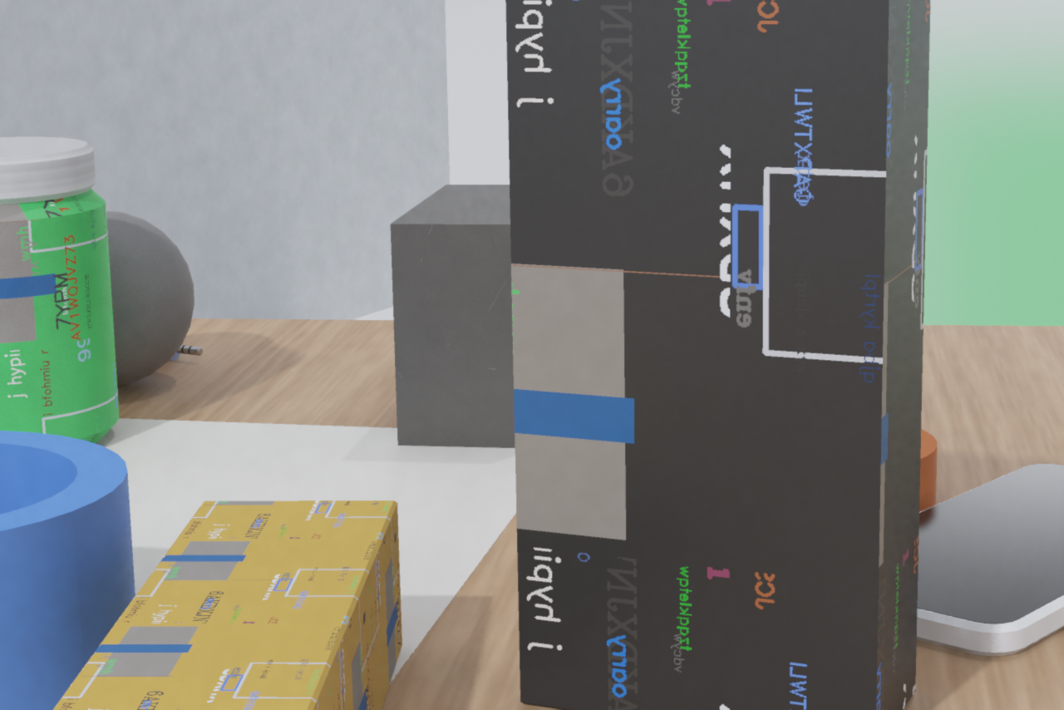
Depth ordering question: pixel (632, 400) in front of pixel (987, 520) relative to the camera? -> yes
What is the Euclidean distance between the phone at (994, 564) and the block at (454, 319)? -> approx. 21.8 cm
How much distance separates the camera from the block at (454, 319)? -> approx. 69.7 cm
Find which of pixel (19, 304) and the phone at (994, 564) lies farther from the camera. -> pixel (19, 304)
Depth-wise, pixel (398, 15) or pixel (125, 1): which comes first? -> pixel (125, 1)
